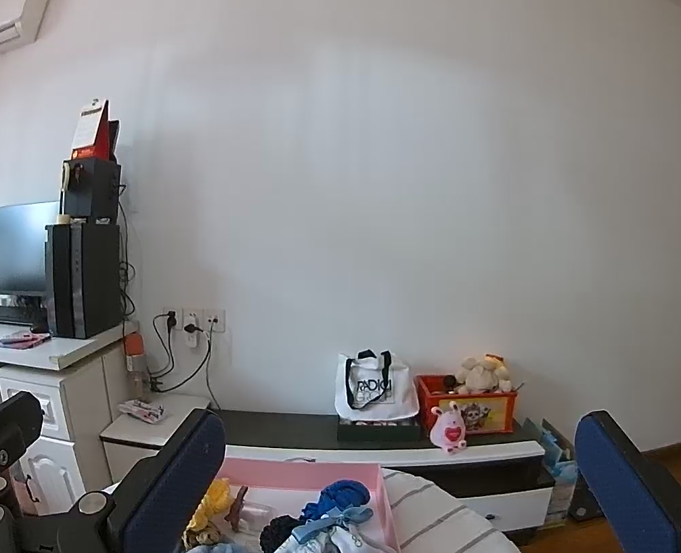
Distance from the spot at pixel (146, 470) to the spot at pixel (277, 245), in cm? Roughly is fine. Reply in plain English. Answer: Straight-line distance, the spot at pixel (277, 245) to the spot at pixel (146, 470): 148 cm.
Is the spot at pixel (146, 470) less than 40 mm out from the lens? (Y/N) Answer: N
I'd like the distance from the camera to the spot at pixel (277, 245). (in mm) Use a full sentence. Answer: Relative to the camera, the spot at pixel (277, 245) sits at a depth of 1537 mm.
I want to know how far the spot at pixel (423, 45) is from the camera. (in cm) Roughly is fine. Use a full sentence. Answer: Measured from the camera, the spot at pixel (423, 45) is 148 cm away.
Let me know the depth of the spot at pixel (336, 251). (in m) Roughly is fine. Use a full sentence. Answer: Measured from the camera, the spot at pixel (336, 251) is 1.54 m away.
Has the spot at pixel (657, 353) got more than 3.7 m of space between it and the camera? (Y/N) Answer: N
